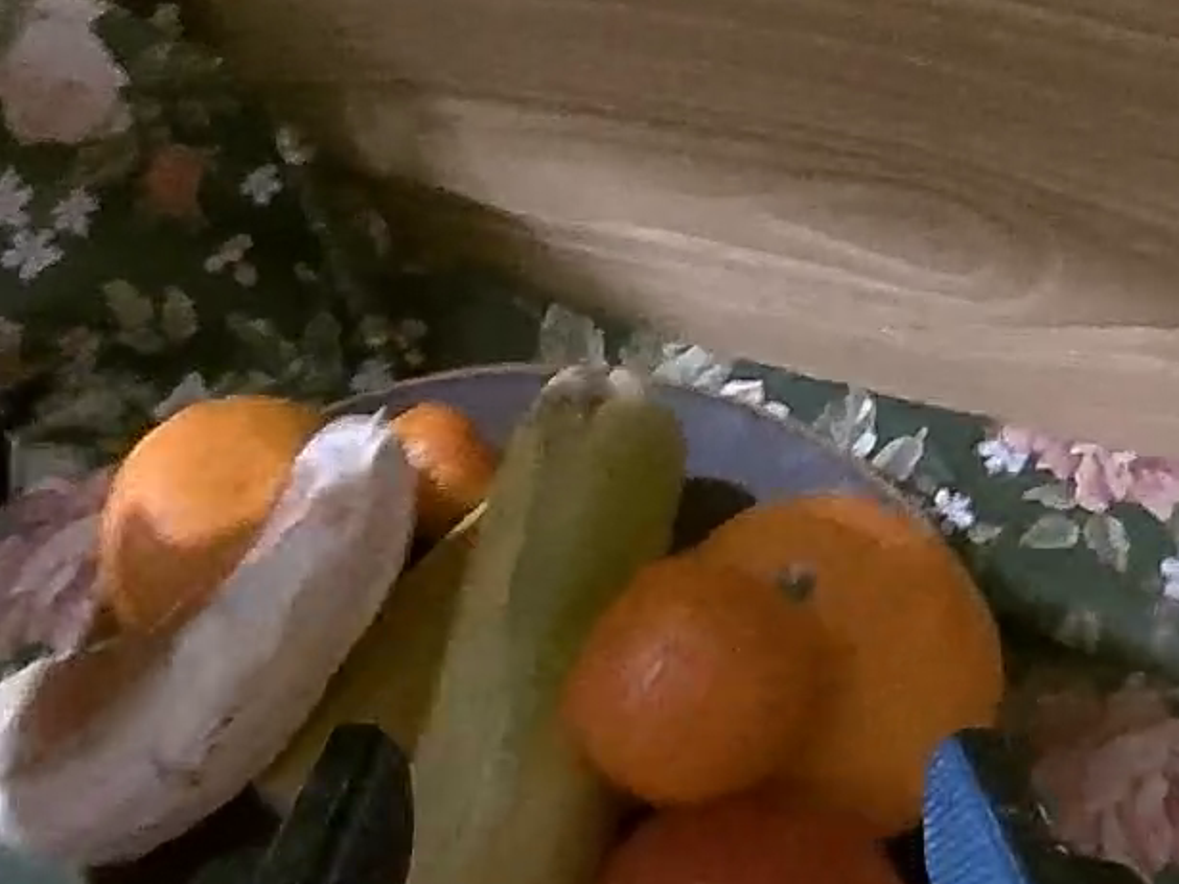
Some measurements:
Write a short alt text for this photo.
A dish of fruit and other produce sits on a floral cloth beside a wooden surface.
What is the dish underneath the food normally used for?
It is normally used for holding or serving food.
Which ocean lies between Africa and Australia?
The Indian Ocean lies between Africa and Australia.
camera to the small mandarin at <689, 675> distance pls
~17 cm
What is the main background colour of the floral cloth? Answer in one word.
Green
